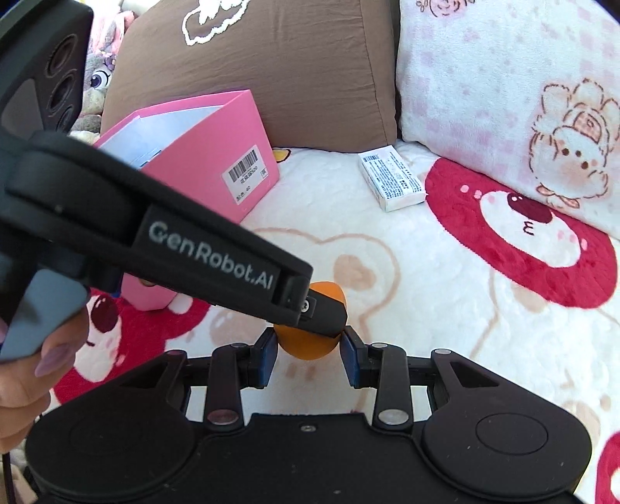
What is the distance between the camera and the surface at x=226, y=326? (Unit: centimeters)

20.9 centimeters

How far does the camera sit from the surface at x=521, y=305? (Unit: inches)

6.3 inches

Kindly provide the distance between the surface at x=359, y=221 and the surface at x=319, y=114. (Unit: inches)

5.4 inches

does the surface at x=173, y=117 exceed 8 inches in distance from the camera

yes

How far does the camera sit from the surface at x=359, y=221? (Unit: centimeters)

24.1 centimeters

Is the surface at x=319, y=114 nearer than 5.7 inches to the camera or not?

no

